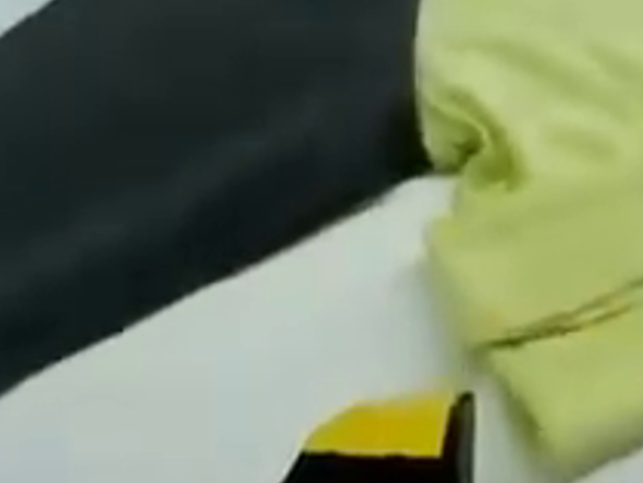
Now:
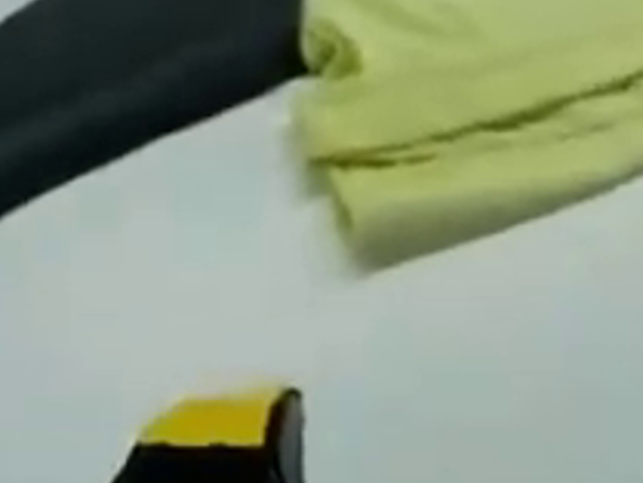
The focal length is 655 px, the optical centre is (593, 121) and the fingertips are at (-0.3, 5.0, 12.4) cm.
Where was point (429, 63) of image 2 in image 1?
[619, 162]
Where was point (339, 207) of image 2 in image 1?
[509, 397]
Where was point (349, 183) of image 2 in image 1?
[525, 363]
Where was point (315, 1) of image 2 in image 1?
[433, 52]
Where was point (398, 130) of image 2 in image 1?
[587, 276]
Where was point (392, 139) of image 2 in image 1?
[588, 297]
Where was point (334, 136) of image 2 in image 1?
[504, 303]
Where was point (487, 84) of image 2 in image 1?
out of view
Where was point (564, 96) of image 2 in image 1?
out of view
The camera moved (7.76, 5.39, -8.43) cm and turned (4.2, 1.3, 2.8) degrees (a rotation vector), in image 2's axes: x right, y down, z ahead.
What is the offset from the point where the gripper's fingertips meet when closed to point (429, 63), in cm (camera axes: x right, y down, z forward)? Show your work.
Same point in image 1: (619, 162)
Lens distortion: small
Without the rotation = (619, 162) rotated by (-4.2, -1.3, -2.8) degrees = (607, 209)
Parallax in x = 607 - 429 = 178 px
Pixels from centre = 607 - 593 = 14 px
Depth = (focal length × move right - pixels from centre × move ahead) / parallax = (655 × 7.76 - 14 × (-8.43)) / 178 = (5082.8 - (-118.02)) / 178 = 5200.82 / 178 = 29.2 cm
Right of the camera ≈ -7.5 cm
Down from the camera ≈ -2.7 cm
Offset = (right, down, depth) - fingertips = (-7.5, -2.7, 29.2) - (-0.3, 5.0, 12.4) = (-7.2, -7.7, 16.8) cm
Would the fingertips close on that exact spot? no
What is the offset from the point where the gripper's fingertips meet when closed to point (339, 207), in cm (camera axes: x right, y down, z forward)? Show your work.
Same point in image 1: (509, 397)
Lens distortion: noticeable, but triangulation still works here
Without the rotation = (509, 397) rotated by (-4.2, -1.3, -2.8) degrees = (506, 461)
Parallax in y = 461 - 207 = 254 px
Pixels from centre = 461 - 121 = 340 px
Depth = (focal length × move down - pixels from centre × move ahead) / parallax = (655 × 5.39 - 340 × (-8.43)) / 254 = (3530.45 - (-2866.2)) / 254 = 6396.65 / 254 = 25.2 cm
Right of the camera ≈ -10.4 cm
Down from the camera ≈ 3.5 cm
Offset = (right, down, depth) - fingertips = (-10.4, 3.5, 25.2) - (-0.3, 5.0, 12.4) = (-10.1, -1.5, 12.8) cm
Would the fingertips close on that exact spot? no
